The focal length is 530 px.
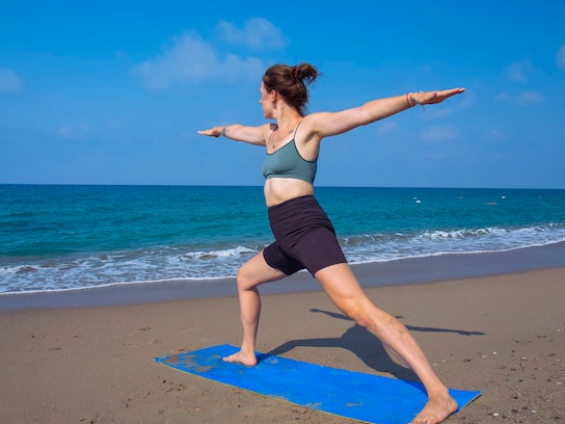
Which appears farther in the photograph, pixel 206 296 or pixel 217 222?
pixel 217 222

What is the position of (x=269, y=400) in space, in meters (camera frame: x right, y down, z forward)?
(-0.09, 1.30, 3.68)

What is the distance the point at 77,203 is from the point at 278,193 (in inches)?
1624

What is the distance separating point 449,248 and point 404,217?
17115mm

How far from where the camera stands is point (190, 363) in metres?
4.52

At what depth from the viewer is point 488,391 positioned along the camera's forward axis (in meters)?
3.68

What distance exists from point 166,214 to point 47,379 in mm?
27055

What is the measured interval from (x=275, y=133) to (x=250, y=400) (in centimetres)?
193

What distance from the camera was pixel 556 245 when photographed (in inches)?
603

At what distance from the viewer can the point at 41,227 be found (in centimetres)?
2177

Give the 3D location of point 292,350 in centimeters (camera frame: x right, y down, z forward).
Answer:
(9, 131, 503)

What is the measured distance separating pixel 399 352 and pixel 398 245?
494 inches

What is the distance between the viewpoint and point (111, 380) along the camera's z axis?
418 centimetres

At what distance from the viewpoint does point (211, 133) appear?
494cm

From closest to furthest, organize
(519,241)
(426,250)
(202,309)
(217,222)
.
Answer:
(202,309), (426,250), (519,241), (217,222)

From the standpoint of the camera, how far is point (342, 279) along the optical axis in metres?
3.41

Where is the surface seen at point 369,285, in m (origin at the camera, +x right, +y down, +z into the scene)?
(1.43, 1.21, 8.73)

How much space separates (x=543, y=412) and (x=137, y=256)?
1117cm

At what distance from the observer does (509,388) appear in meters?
3.74

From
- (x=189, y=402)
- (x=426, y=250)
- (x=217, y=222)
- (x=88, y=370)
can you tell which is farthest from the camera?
(x=217, y=222)

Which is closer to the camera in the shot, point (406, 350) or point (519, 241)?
point (406, 350)

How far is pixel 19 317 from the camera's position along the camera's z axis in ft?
21.4

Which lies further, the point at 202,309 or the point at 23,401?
the point at 202,309
